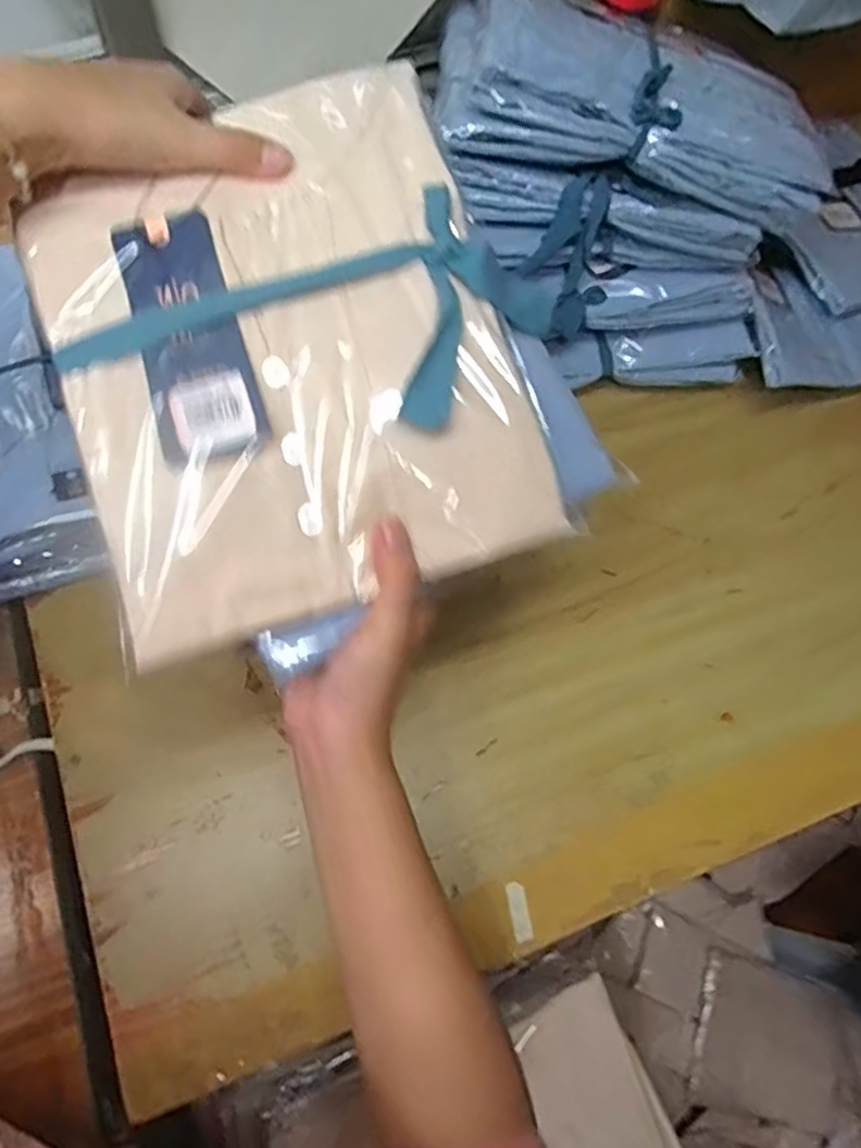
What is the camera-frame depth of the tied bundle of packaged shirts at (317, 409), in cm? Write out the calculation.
Opposite edges: (266, 95), (431, 579)
Real span across the view ≈ 24.1 cm
Span in pixels = √((431 - 266)² + (579 - 95)²) = 511 px
Focal length ≈ 670 px
Depth = focal length · real span / span in pixels = 670 · 24.1 / 511 = 31.6 cm
